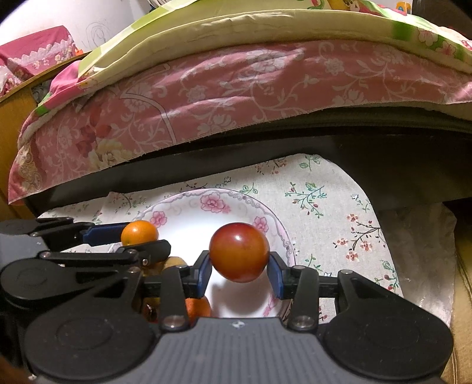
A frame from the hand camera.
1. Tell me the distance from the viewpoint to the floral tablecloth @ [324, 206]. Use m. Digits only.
0.219
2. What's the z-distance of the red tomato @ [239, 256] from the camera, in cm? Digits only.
12.2
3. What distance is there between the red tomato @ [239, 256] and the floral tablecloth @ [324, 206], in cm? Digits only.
13.6
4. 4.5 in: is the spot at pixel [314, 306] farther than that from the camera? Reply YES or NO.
NO.
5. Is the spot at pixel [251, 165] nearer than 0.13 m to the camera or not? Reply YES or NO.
NO.
